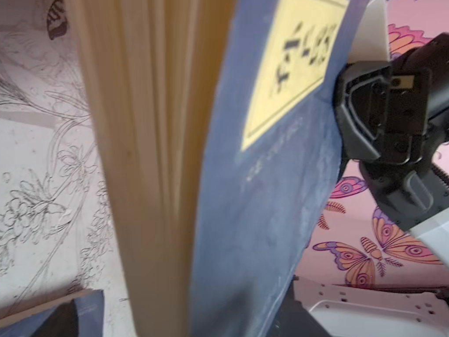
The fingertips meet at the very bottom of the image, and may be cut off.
### Relative to my fingertips, how far to the side is the yellow label located at 312,6?
[A] left: 0.034 m [B] right: 0.034 m
[B]

### tell me up or down in the wrist image to point at the yellow label located at 312,6
[A] up [B] down
[A]

### Report the distance the yellow label located at 312,6 lies ahead of the fingertips along the gripper's heading.
[A] 0.020 m [B] 0.009 m [C] 0.044 m
[A]

